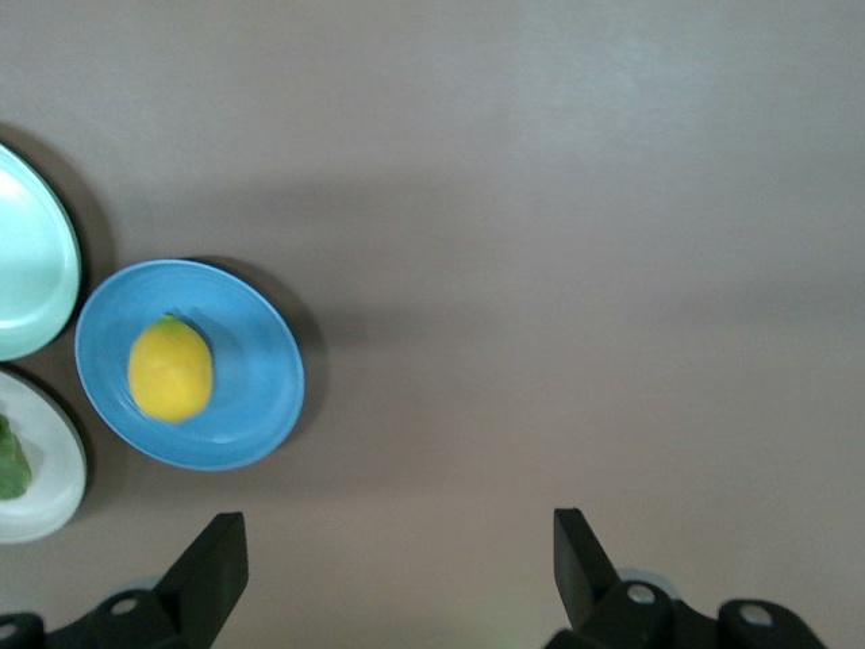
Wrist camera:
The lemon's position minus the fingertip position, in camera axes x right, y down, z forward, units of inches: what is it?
(-7.9, -1.0, 9.7)
